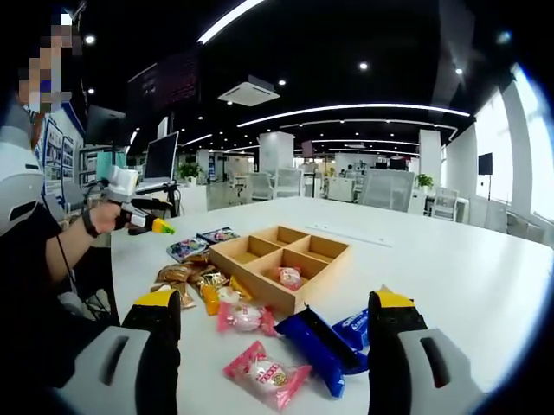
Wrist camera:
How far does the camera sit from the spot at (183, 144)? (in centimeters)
It's about 532.3 cm away.
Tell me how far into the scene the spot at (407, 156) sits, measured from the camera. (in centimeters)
It's roughly 472.7 cm from the lens.
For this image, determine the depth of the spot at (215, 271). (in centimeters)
Around 29.4 cm.
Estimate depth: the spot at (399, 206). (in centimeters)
About 106.4 cm.
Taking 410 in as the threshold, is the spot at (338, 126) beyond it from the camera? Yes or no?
No.
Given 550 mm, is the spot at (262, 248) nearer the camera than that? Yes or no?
Yes.
